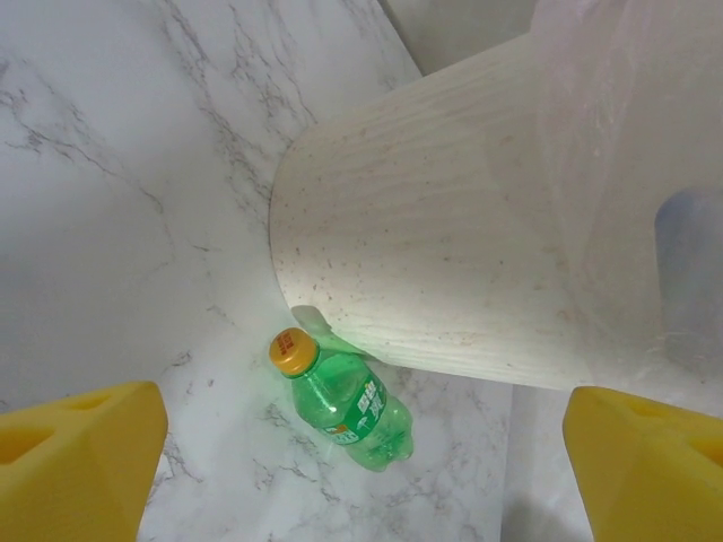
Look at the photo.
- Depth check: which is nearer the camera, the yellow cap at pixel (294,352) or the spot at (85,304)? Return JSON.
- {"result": "spot at (85,304)"}
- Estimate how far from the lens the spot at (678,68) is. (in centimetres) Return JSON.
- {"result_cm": 17.1}
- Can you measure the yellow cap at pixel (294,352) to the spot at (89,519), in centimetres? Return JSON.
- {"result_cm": 22.3}
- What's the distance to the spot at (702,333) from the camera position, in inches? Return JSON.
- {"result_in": 7.1}
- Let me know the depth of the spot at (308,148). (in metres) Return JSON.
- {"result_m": 0.335}
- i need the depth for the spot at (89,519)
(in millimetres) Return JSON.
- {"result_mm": 72}
